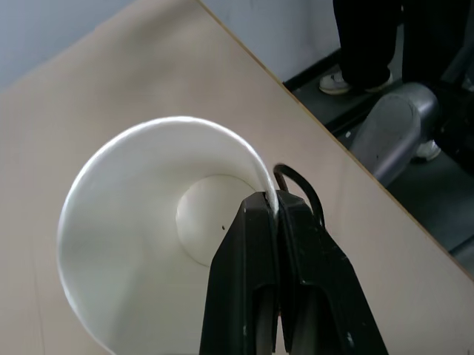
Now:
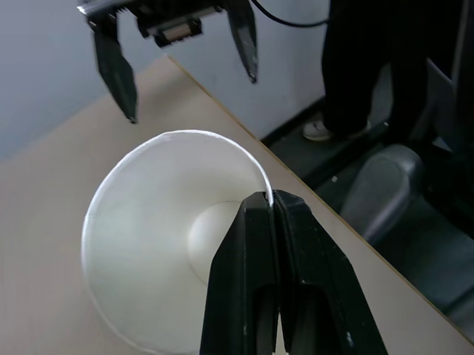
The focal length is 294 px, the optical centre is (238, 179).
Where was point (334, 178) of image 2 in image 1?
[348, 133]
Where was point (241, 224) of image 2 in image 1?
on the gripper
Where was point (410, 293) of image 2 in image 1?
[420, 232]
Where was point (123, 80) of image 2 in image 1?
moved
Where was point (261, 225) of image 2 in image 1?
on the gripper
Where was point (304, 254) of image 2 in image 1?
on the gripper
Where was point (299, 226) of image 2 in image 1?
on the gripper
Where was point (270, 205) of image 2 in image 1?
on the gripper
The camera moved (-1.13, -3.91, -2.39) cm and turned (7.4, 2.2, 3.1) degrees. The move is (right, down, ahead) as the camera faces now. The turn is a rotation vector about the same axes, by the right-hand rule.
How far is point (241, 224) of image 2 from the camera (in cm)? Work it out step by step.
Match in image 1: it moves with the camera, so can't triangulate
Depth by eye ≈ 7.3 cm
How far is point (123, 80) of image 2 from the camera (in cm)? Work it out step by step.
Match in image 1: it moved, so can't triangulate
Depth by eye ≈ 18.7 cm
